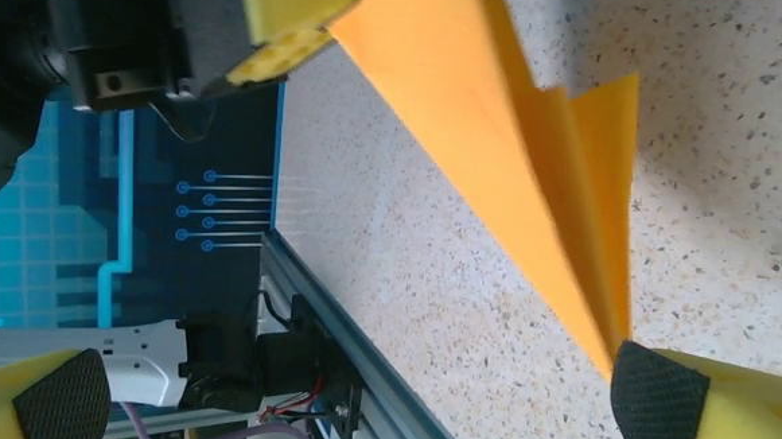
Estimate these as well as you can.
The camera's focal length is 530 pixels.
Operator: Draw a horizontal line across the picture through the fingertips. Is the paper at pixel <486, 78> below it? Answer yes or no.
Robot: no
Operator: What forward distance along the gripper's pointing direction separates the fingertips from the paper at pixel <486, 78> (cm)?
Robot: 8.1 centimetres
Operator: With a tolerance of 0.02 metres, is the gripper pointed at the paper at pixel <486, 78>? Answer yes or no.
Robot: no
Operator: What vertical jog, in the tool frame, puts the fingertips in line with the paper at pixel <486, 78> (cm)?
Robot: up: 3.1 centimetres
